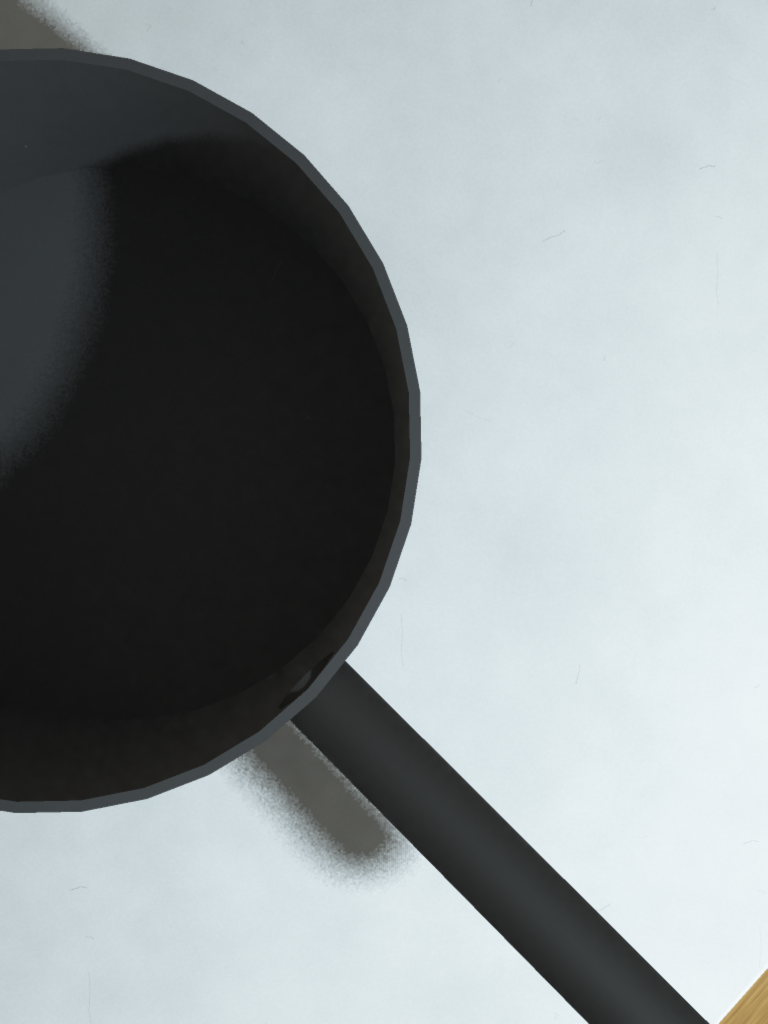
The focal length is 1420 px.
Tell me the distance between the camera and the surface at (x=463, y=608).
Around 49 cm

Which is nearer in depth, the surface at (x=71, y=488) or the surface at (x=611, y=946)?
The surface at (x=611, y=946)

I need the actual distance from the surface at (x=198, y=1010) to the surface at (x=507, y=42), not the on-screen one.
Around 35 cm

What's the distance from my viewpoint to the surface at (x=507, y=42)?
Around 48 cm

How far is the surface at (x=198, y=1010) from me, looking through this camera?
Around 49 cm

